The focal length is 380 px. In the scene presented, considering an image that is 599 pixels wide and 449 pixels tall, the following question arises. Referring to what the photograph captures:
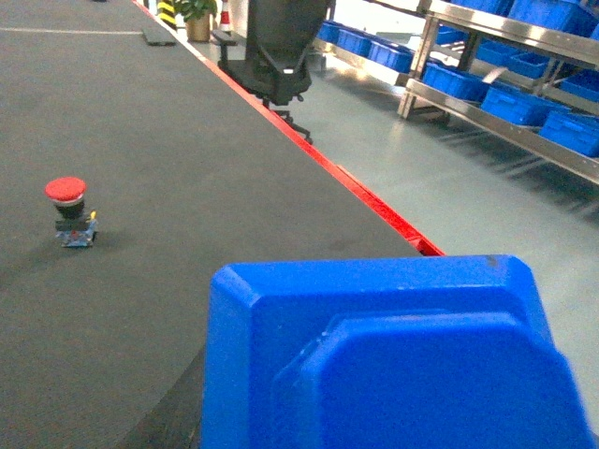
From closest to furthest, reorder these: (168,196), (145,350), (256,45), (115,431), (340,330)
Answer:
(340,330) < (115,431) < (145,350) < (168,196) < (256,45)

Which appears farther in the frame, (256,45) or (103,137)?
(256,45)

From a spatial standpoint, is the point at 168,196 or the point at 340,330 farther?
the point at 168,196

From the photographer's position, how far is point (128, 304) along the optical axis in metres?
0.39

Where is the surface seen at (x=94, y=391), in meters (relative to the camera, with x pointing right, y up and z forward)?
(-0.180, -0.133, 0.320)

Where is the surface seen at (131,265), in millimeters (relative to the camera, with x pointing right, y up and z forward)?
(-203, -35, 436)

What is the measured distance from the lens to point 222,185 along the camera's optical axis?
604 mm

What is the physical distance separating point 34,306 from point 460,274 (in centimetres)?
43.3

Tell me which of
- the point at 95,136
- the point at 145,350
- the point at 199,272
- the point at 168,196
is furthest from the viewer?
the point at 95,136

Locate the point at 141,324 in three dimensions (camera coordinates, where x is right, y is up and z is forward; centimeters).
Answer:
(-16.5, -8.9, 37.7)

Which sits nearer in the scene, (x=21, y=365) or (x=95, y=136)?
(x=21, y=365)

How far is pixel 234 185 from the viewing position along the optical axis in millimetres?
609

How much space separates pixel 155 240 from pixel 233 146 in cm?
30.8

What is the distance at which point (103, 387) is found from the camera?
0.32 m

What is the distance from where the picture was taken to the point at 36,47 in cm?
99.9

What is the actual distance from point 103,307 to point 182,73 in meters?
0.81

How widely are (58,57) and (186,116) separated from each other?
46.0 cm

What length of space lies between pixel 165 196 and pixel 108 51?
75.8 cm

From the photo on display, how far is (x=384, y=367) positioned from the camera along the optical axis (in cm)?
4.8

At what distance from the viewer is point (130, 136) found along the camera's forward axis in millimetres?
693

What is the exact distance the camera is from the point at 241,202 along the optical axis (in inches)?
22.61

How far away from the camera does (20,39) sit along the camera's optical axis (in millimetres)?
1019

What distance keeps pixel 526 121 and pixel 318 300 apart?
9.695 ft
